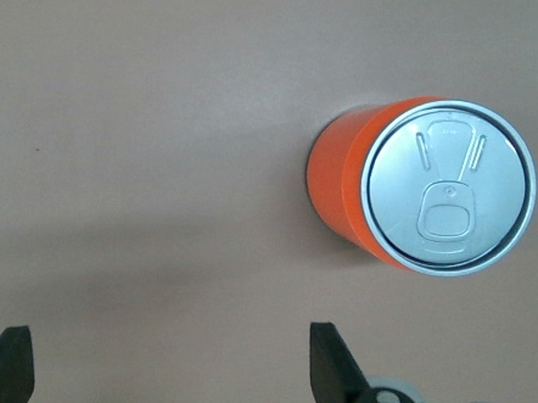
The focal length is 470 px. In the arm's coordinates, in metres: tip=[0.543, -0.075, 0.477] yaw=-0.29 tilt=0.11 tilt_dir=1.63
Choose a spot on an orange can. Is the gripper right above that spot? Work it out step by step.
Orange can: at (443, 188)
Going straight down, the gripper lands at: (204, 199)
Error right in the image ≈ 0.228 m
Error up in the image ≈ 0.028 m
Image right, in the arm's axes = (cos(yaw), sin(yaw)) = (cos(-0.29), sin(-0.29)) = (0.958, -0.286)
Image up, in the arm's axes = (-sin(yaw), cos(yaw)) = (0.286, 0.958)
Move = error right × image right + error up × image up = 0.228 × (0.958, -0.286) + 0.028 × (0.286, 0.958) = (0.226, -0.038) m
Goal = tip + move = (0.543, -0.075) + (0.226, -0.038) = (0.769, -0.113) m
Length of the move = √(0.226² + (-0.038)²) = 0.229 m
Lined up (within 0.02 m)? 0.229 ≥ 0.02, so no
